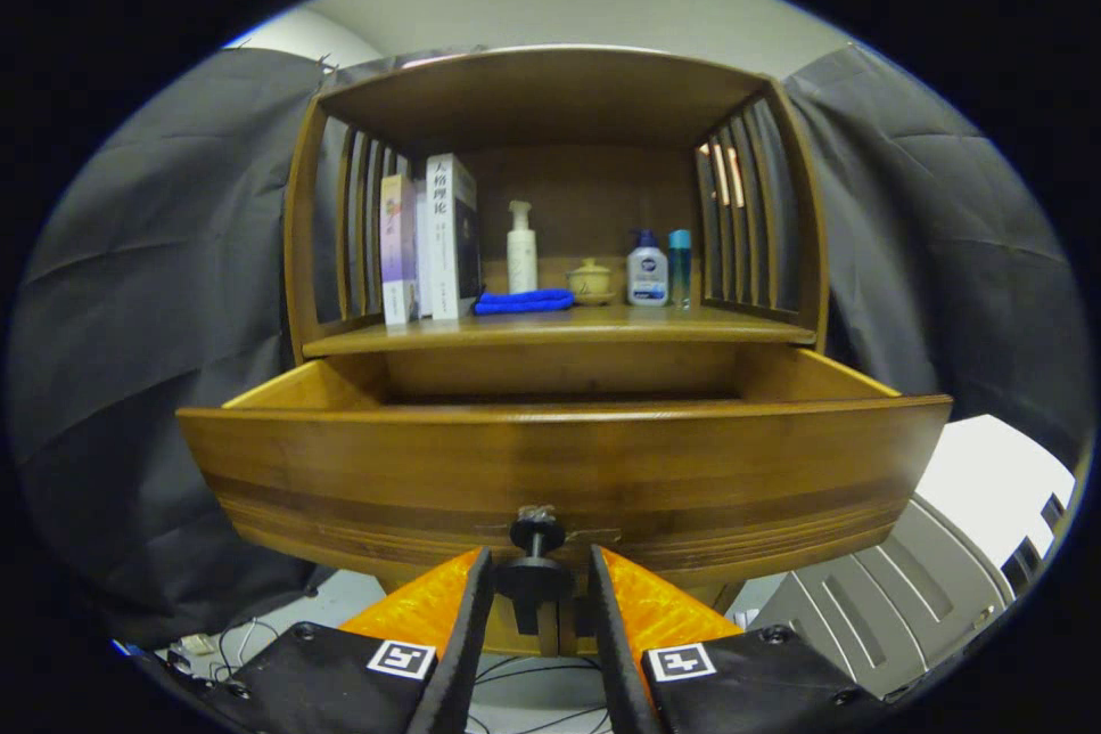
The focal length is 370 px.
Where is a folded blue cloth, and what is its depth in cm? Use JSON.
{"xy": [522, 303], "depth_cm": 47.1}
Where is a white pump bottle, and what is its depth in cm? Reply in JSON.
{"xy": [522, 250], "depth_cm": 49.9}
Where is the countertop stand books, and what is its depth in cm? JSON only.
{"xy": [435, 237], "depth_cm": 40.6}
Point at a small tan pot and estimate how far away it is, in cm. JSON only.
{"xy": [592, 283], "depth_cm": 51.7}
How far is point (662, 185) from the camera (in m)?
0.528
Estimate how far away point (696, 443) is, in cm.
14.5
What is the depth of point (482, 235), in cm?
57.1
